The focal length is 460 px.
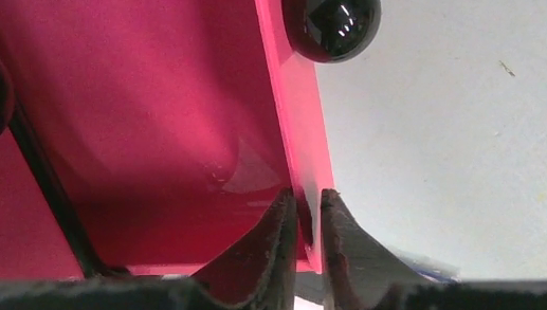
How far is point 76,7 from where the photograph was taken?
0.179m

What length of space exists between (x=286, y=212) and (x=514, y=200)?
174mm

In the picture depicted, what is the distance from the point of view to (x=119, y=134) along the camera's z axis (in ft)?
0.656

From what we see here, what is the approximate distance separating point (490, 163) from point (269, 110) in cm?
12.9

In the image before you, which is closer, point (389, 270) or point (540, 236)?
point (389, 270)

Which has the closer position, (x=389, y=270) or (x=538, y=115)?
(x=389, y=270)

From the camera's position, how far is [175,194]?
8.19 inches

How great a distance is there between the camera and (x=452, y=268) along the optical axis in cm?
26.5

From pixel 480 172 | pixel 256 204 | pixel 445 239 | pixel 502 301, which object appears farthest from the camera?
pixel 445 239

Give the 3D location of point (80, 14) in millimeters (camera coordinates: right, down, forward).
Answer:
(-74, -54, 180)

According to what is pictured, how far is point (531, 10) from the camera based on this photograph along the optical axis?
0.197m

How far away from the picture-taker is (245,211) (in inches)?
7.87

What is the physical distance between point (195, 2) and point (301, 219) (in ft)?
0.297

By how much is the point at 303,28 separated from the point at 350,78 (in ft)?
0.350

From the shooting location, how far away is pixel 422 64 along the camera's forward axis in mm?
221

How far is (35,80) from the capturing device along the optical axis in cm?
19.5

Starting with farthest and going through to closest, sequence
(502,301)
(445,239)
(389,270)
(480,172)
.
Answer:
(445,239) > (480,172) > (389,270) > (502,301)

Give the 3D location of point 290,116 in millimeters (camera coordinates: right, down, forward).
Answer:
(5, -11, 131)

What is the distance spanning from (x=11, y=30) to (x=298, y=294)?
21.8 cm

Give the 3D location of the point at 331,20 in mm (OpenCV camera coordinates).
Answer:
(17, -39, 129)

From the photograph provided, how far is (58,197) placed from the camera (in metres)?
0.198
